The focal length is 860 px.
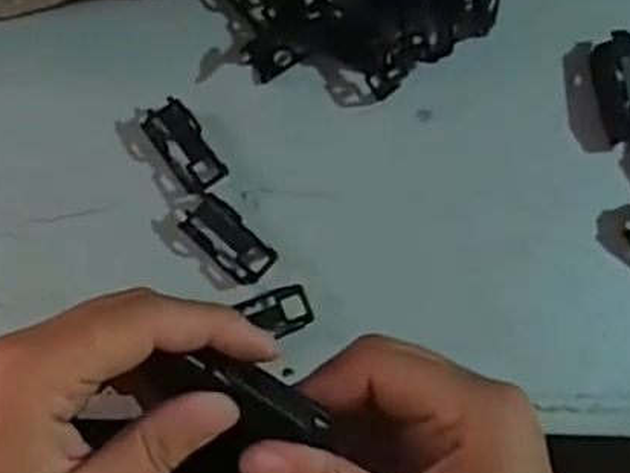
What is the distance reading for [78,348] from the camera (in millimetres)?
231

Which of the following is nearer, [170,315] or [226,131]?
[170,315]

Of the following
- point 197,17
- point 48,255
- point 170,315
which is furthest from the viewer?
point 197,17

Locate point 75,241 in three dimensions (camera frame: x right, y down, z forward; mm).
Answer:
(-99, 2, 343)

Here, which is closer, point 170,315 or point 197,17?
point 170,315

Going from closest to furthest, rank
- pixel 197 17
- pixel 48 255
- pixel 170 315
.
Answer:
pixel 170 315
pixel 48 255
pixel 197 17

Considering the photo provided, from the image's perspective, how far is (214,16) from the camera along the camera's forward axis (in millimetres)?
375

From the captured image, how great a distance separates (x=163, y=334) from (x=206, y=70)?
0.538 ft

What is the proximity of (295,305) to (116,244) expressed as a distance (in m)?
0.077

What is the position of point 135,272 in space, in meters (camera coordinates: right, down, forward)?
(-0.075, 0.015, 0.349)

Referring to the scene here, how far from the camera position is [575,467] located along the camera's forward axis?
1.093m

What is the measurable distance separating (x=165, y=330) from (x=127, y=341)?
0.45 inches

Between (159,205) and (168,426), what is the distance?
12.9cm

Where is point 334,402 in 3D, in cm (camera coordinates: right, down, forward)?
(0.5, 5.1, 27.0)

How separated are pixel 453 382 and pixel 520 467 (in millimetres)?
30

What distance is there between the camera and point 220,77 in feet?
1.221

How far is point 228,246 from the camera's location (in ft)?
1.147

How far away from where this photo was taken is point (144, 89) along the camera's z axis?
359mm

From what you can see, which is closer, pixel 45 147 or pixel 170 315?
pixel 170 315

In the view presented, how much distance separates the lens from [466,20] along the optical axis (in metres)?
0.396

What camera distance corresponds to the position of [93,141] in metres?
0.350

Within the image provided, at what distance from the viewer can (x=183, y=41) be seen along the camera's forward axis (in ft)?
1.210

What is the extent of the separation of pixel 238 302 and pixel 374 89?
11.1cm
